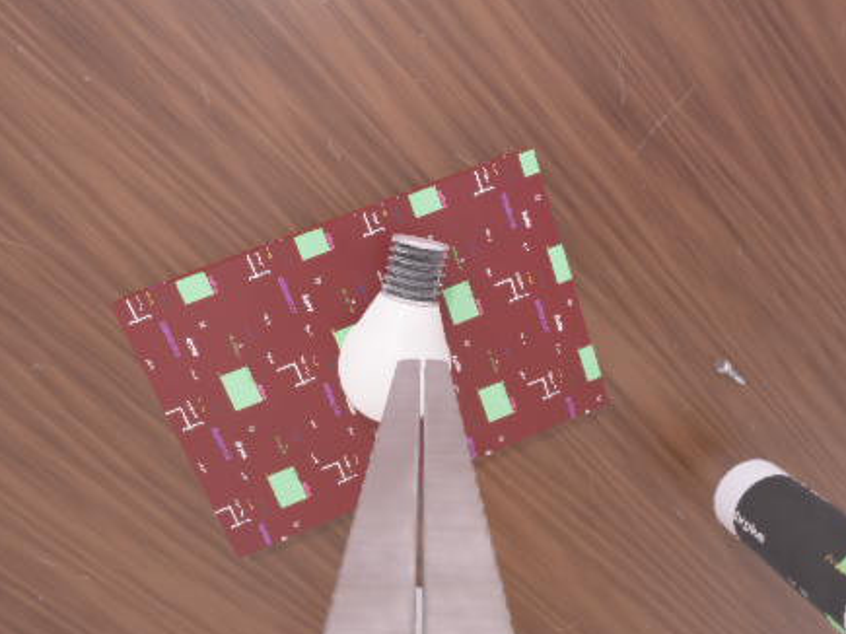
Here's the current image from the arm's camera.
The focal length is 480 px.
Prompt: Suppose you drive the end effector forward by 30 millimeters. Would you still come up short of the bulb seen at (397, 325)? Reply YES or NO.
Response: YES

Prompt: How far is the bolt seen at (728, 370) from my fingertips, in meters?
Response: About 0.237 meters

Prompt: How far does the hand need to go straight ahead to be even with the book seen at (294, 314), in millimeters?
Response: About 90 millimeters

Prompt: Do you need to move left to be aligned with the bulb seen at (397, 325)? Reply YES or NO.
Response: YES

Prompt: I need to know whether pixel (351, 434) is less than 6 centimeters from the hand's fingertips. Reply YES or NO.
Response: NO

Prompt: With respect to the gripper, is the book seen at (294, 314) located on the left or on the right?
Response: Left

